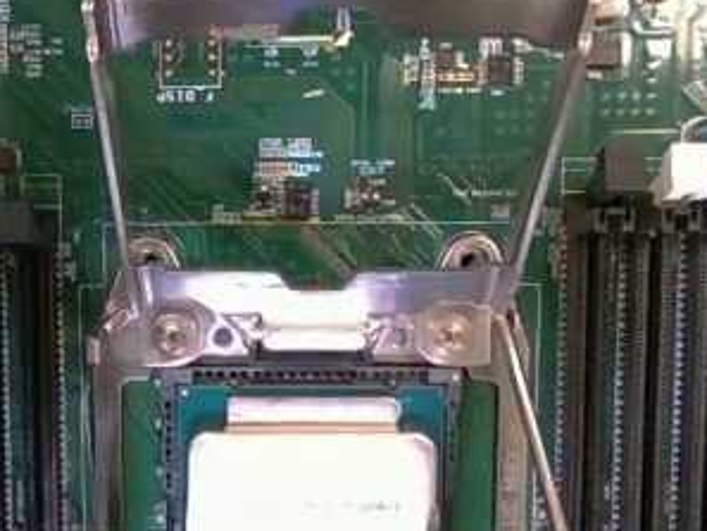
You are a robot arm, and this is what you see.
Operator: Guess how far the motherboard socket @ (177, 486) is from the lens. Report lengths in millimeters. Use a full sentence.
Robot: Along the camera's viewing axis, the motherboard socket @ (177, 486) is 159 millimeters out.
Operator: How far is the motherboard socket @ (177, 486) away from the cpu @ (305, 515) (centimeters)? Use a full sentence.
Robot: In the real scene, the motherboard socket @ (177, 486) and the cpu @ (305, 515) are separated by 2.3 centimeters, point to point.
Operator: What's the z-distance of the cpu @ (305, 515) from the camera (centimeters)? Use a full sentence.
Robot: The distance between the lens and the cpu @ (305, 515) is 15.8 centimeters.
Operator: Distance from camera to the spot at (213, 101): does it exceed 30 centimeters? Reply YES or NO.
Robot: NO
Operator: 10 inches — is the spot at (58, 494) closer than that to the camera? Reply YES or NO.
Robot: YES
